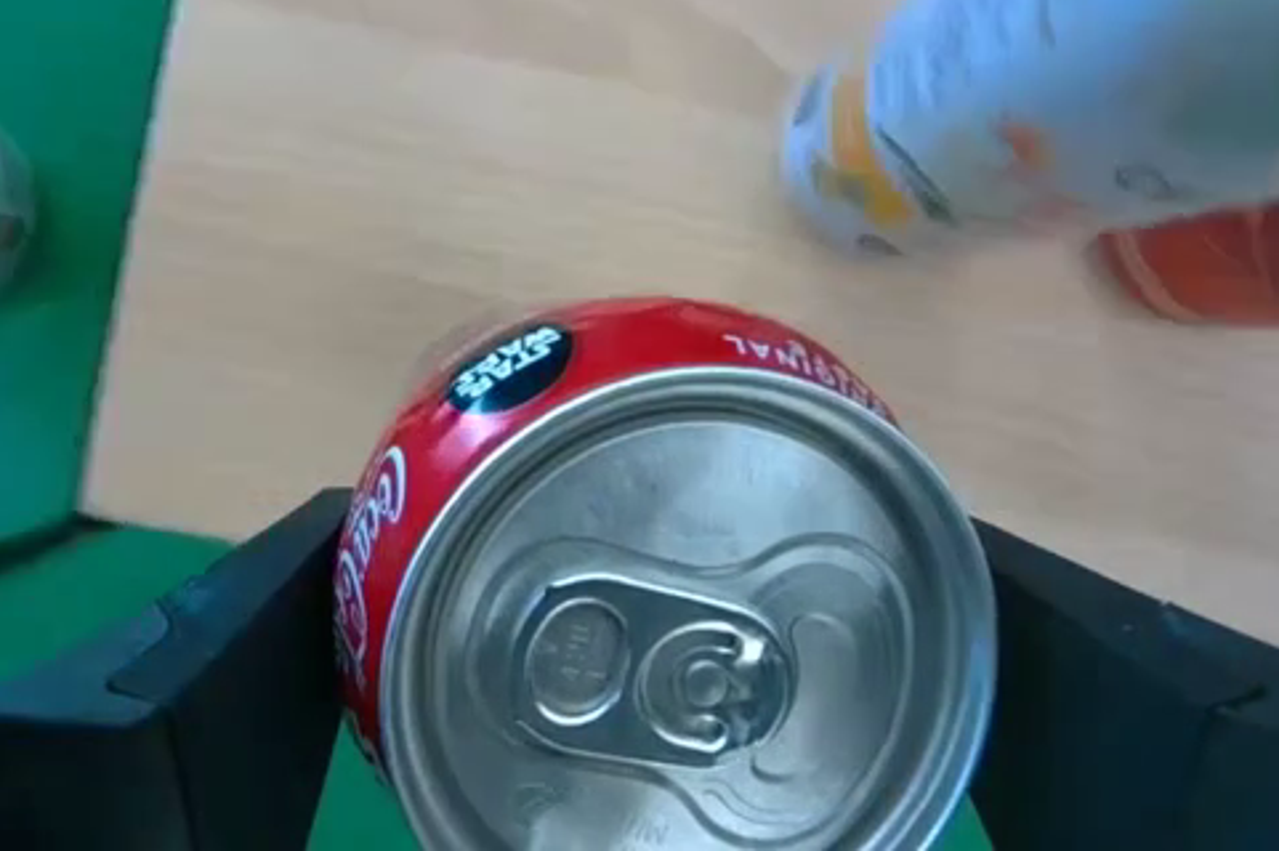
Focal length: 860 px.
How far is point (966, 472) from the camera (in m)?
0.220
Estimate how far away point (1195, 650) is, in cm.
6.5
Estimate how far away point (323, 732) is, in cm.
8.8
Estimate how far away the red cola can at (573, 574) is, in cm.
7.8
